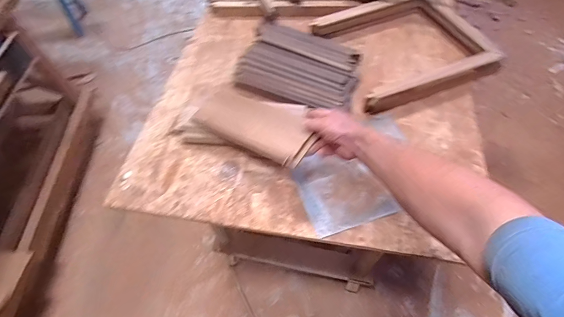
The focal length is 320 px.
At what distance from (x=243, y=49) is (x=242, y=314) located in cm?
94.9

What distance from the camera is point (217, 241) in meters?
1.136

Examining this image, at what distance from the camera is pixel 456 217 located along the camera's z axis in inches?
13.20

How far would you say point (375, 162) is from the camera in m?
0.472

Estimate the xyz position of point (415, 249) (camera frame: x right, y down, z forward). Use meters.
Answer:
(0.248, 0.169, 0.586)

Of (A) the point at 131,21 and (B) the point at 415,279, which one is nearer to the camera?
(B) the point at 415,279

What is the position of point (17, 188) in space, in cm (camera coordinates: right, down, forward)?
(-110.8, 12.6, 132.1)

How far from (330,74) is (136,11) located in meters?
1.946

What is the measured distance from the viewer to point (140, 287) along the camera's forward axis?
4.393ft

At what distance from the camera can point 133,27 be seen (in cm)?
213.0

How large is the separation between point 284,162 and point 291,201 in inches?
4.09

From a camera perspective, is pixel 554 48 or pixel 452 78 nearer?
pixel 452 78

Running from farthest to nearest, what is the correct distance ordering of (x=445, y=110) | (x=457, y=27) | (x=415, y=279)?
(x=415, y=279) > (x=457, y=27) > (x=445, y=110)

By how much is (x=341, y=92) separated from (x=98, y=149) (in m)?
1.414

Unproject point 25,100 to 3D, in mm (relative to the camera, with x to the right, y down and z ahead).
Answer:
(-1125, -252, 1382)

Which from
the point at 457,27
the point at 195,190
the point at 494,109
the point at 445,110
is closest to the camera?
the point at 195,190

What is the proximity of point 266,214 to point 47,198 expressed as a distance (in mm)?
1207

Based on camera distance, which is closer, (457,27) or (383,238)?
(383,238)

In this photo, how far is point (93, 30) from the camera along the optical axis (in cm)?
210.0

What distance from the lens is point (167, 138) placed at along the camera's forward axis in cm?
73.5

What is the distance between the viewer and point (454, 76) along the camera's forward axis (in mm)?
777

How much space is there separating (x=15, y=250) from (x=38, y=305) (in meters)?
0.278

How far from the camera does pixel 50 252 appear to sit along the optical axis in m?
1.340
